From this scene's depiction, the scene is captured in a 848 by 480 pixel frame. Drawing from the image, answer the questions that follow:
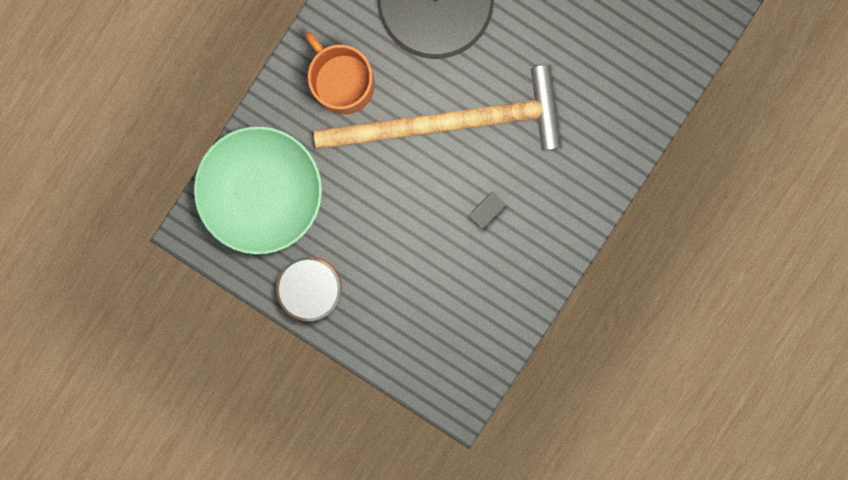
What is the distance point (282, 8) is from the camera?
103.85 inches

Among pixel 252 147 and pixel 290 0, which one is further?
pixel 290 0

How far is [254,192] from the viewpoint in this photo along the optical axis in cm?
176.5

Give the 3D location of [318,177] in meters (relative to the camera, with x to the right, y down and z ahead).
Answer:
(-0.138, -0.082, 1.728)

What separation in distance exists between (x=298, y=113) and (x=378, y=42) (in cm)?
14.3

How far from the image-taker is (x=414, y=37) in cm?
174.8

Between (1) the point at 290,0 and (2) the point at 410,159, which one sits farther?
(1) the point at 290,0

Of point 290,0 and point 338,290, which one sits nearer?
point 338,290

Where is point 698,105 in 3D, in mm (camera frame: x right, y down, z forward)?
(551, -270, 2642)

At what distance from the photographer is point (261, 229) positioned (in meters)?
1.762

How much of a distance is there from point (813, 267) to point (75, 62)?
1538 mm

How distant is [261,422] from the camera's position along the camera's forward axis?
265.3 cm

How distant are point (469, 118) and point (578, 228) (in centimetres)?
20.9

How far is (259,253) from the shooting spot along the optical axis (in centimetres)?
173.0

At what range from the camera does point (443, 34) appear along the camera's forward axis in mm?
1748

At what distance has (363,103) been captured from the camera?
1.718 metres

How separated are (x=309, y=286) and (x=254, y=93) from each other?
0.888ft
